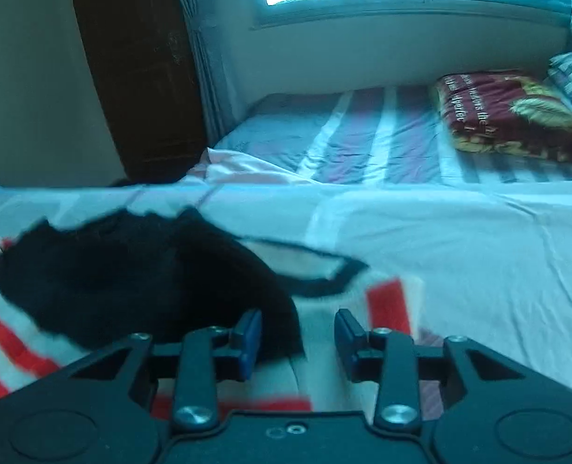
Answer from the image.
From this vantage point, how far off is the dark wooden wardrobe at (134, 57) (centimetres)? about 176 centimetres
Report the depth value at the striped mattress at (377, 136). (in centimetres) about 108 centimetres
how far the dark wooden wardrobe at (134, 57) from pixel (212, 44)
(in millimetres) about 615 millimetres
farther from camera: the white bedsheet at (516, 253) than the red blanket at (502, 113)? no
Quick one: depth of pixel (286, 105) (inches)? about 59 inches
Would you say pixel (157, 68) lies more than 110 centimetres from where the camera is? yes
